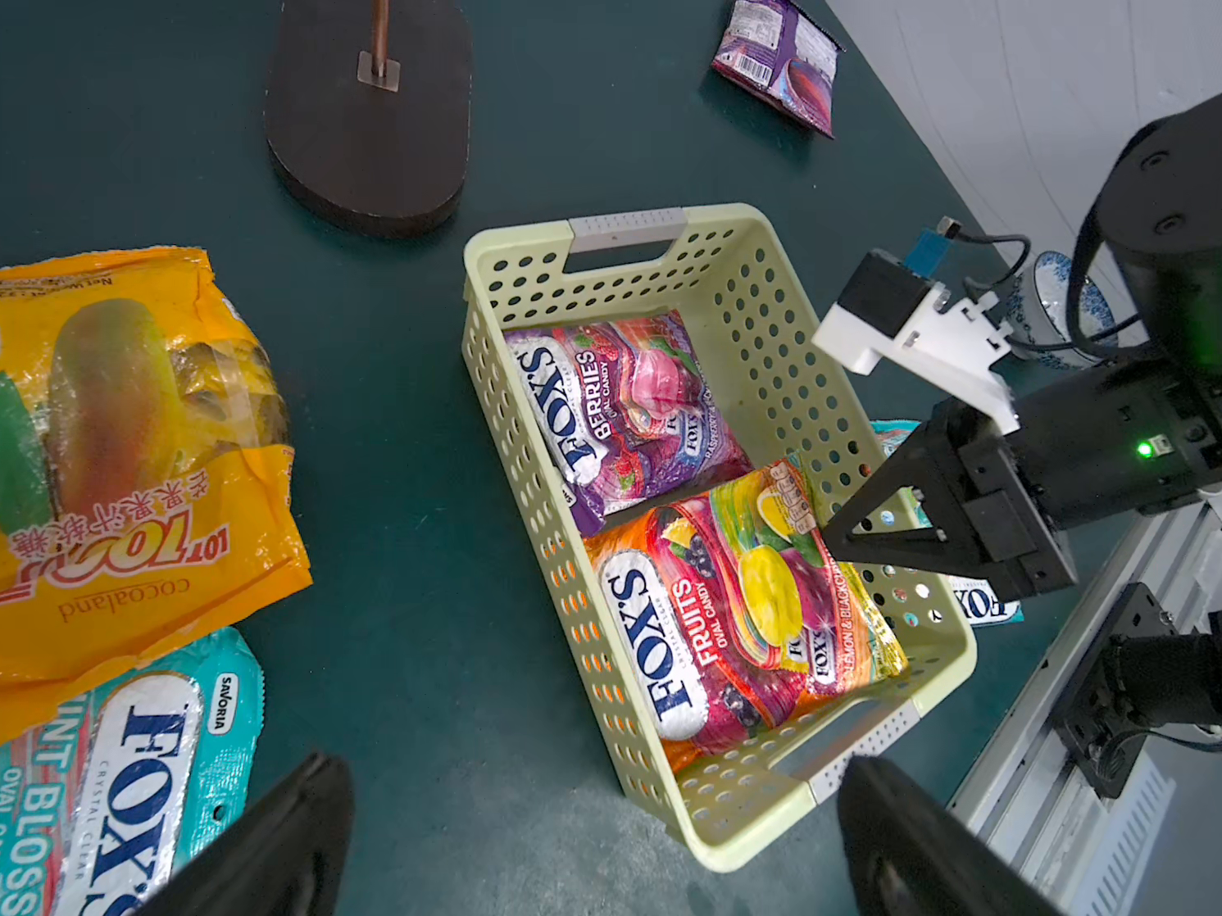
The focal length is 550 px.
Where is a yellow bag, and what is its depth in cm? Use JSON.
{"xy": [56, 455], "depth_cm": 21.1}
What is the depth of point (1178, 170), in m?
0.171
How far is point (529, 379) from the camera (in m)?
0.305
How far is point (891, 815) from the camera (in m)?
0.082
